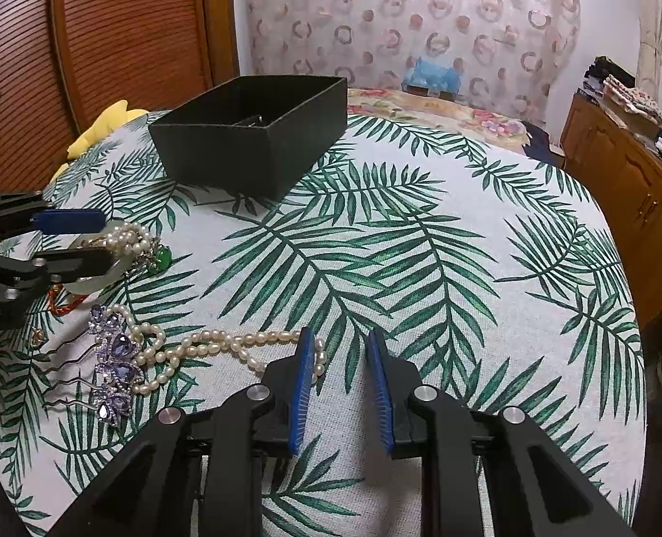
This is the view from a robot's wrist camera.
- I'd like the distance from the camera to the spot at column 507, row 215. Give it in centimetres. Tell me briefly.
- The z-distance from the camera to the spot at column 507, row 215 is 18.4 cm.
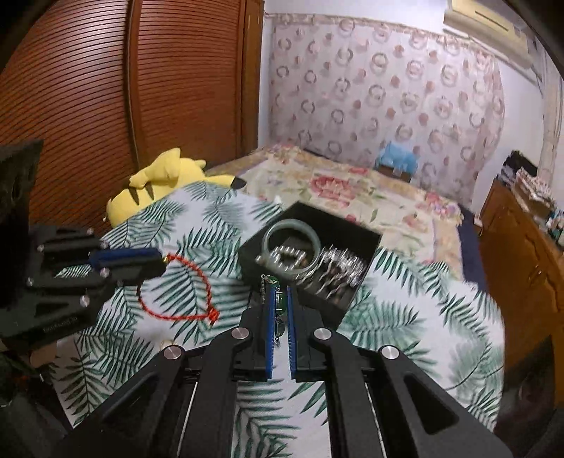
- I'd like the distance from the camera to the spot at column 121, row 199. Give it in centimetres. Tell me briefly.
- The z-distance from the camera to the spot at column 121, row 199 is 56.0 cm.
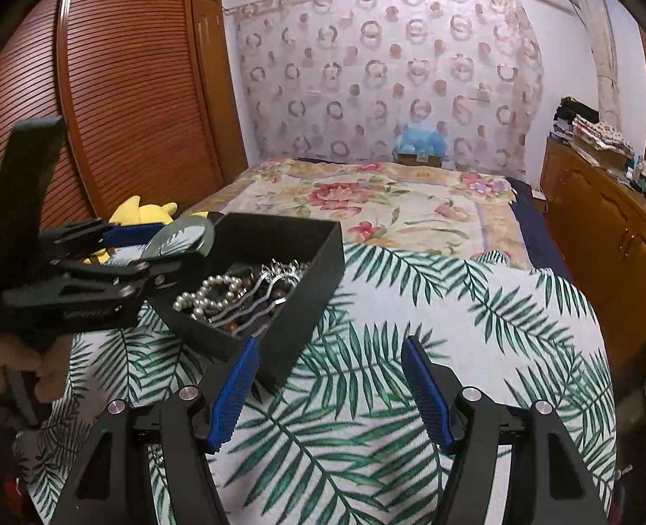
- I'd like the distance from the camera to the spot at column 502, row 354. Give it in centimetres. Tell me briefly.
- The z-distance from the camera to the spot at column 502, row 354 is 15.9 cm.
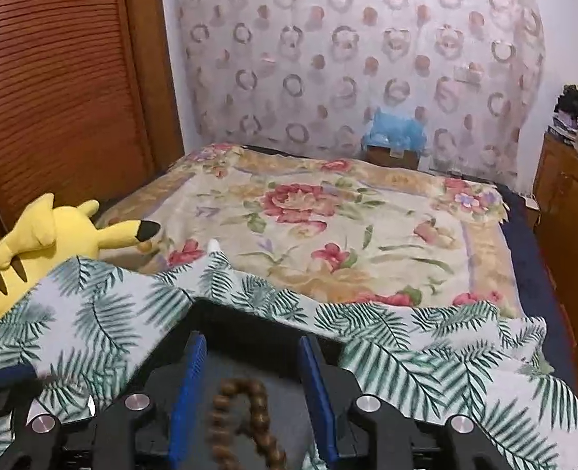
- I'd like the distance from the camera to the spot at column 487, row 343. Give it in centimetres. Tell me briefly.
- The z-distance from the camera to the spot at column 487, row 343 is 45.6 cm.
